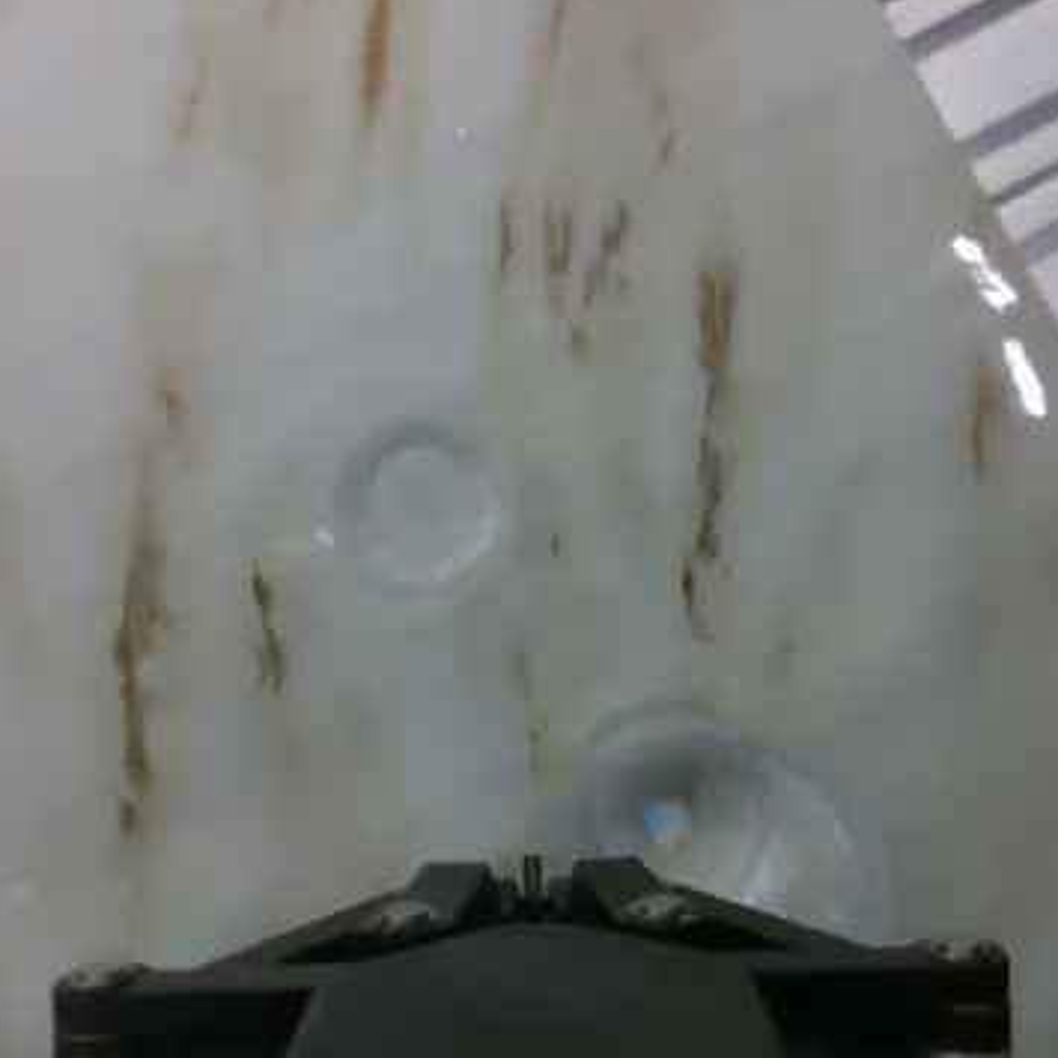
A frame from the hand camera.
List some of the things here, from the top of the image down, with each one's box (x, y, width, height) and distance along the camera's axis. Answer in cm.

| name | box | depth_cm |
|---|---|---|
| clear plastic cup | [268, 367, 251, 265] | 43.5 |
| clear plastic cup | [566, 700, 325, 242] | 42.4 |

